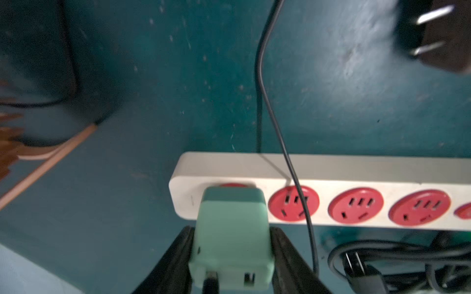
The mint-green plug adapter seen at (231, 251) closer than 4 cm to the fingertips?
Yes.

